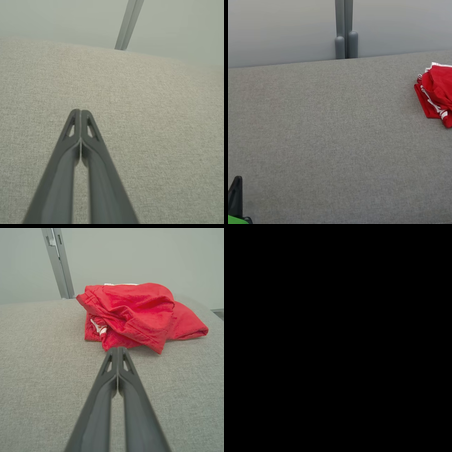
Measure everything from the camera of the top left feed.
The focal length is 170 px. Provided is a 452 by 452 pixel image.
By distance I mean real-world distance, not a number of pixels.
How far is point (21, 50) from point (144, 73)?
254 millimetres

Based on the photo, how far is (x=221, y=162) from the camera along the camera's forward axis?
0.811 ft

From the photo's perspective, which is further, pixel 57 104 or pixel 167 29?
pixel 167 29

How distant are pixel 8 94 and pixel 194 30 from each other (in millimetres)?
843

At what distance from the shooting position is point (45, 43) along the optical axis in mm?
369

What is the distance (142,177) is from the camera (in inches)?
7.75

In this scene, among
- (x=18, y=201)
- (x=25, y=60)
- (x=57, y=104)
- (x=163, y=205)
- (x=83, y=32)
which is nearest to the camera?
(x=18, y=201)

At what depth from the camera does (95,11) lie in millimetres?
637

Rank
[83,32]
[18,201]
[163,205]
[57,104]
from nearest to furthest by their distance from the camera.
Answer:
[18,201], [163,205], [57,104], [83,32]

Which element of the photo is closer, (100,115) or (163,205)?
(163,205)

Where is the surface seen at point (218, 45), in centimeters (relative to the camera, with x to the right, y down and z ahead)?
(49.5, -31.4, 89.5)

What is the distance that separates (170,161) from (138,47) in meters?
0.68

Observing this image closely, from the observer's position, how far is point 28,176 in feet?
0.51

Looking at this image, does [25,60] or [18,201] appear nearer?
[18,201]

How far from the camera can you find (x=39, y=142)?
0.18m

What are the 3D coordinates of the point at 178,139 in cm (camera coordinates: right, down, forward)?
(8.5, 3.7, 24.9)

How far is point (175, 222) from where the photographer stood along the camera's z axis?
18.0cm

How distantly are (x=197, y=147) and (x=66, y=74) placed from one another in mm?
221

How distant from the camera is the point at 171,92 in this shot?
33.3 centimetres

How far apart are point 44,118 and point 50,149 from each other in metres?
0.04

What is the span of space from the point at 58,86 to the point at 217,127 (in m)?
0.25

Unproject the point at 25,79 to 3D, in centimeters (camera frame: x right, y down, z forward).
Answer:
(-13.4, -5.1, 24.5)

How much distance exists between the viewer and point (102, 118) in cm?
23.5
